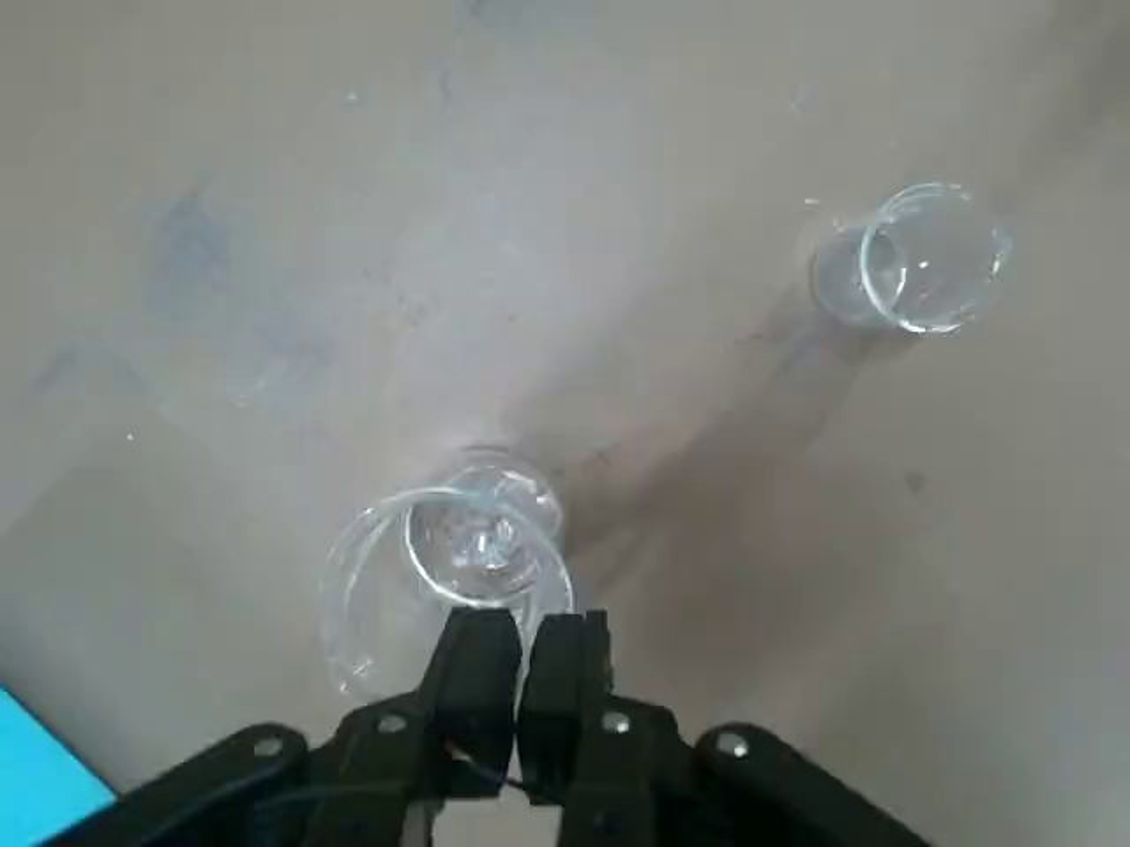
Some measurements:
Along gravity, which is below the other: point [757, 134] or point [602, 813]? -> point [757, 134]
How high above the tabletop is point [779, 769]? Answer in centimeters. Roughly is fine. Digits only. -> 21
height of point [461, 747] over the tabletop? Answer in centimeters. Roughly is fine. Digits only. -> 19
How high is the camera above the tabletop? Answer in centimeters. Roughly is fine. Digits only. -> 29
